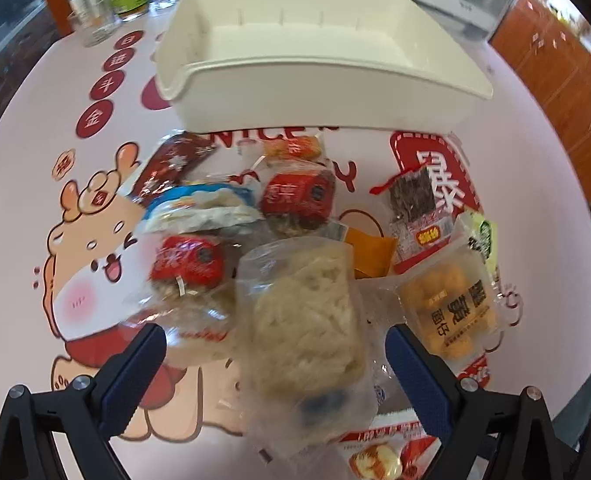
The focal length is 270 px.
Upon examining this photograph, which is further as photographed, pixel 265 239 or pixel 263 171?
pixel 263 171

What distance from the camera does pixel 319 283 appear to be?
0.137 metres

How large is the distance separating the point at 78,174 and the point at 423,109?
1.144 feet

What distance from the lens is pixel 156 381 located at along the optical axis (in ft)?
0.522

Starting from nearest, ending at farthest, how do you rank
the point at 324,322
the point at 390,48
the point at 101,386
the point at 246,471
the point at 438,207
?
the point at 101,386
the point at 324,322
the point at 246,471
the point at 438,207
the point at 390,48

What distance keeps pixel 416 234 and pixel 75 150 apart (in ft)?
1.168

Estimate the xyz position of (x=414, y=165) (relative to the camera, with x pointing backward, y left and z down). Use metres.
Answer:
(-0.243, -0.119, -0.075)

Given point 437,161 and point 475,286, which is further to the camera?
point 437,161

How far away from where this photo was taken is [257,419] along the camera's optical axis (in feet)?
0.421

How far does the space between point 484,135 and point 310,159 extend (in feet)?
0.875

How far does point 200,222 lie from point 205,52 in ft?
0.864

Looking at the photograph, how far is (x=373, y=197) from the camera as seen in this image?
22.5cm

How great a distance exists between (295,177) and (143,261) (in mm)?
133

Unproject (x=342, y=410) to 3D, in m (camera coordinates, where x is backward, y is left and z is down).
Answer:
(-0.132, -0.029, 0.098)

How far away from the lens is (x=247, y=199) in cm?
17.6

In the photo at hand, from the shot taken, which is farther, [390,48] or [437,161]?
[390,48]

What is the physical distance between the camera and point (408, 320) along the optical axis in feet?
0.516

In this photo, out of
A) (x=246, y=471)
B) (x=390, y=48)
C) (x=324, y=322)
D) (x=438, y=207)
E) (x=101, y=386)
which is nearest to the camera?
(x=101, y=386)

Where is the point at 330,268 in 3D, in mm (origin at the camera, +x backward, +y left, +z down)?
(-144, -19, 15)

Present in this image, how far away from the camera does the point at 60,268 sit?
0.569 ft

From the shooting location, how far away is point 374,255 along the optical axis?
0.189m

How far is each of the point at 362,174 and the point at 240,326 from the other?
0.170 meters

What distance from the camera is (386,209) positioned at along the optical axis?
0.223 meters
